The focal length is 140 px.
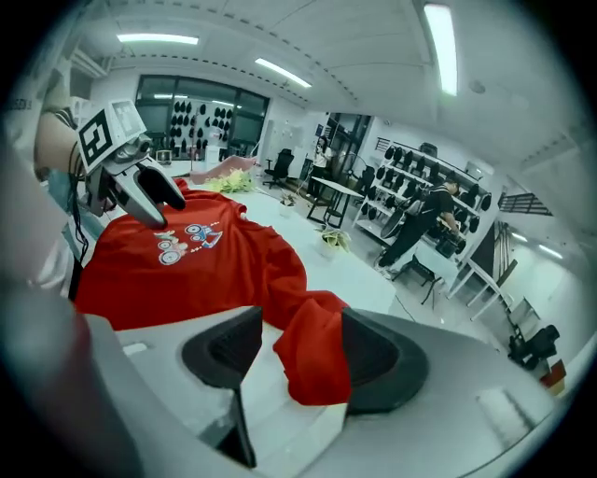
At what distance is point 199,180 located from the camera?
4.646ft

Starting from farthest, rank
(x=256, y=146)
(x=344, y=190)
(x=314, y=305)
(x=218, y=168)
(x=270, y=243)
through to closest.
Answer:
1. (x=256, y=146)
2. (x=344, y=190)
3. (x=218, y=168)
4. (x=270, y=243)
5. (x=314, y=305)

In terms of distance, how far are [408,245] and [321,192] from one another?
5.163 ft

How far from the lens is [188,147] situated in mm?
2709

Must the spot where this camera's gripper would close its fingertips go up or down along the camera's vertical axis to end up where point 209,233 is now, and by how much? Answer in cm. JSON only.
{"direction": "up", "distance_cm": 6.5}

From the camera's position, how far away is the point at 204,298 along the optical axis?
175 mm

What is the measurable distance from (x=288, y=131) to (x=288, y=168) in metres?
1.167

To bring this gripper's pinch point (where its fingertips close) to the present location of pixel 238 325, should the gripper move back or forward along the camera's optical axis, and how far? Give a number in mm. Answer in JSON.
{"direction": "back", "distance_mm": 39}

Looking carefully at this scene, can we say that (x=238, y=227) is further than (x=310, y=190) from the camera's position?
No

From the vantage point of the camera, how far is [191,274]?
19.7 centimetres

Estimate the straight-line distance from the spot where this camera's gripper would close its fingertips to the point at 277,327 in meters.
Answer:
0.108

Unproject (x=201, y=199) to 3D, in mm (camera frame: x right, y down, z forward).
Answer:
(-297, -123, 377)

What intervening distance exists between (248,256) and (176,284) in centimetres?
13.5

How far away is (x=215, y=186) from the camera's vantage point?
1.597ft

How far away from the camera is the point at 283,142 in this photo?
366.9 centimetres

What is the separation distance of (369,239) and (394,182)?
122.0 centimetres

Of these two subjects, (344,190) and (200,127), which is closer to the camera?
(344,190)

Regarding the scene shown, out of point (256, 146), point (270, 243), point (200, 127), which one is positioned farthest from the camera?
point (256, 146)

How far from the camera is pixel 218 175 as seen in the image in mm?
1371

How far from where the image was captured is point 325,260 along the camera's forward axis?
0.347 metres

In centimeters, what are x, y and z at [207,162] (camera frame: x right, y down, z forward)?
(-221.0, -186.5, 284.2)

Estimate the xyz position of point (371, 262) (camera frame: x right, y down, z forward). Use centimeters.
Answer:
(115.3, 37.1, 203.3)

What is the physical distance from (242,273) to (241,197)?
1.323 ft

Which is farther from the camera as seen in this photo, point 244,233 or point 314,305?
point 244,233

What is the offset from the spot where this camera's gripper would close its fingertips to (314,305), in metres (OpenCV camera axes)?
(0.027, 0.025, 0.048)

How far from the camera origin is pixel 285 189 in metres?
3.986

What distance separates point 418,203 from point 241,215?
6.135ft
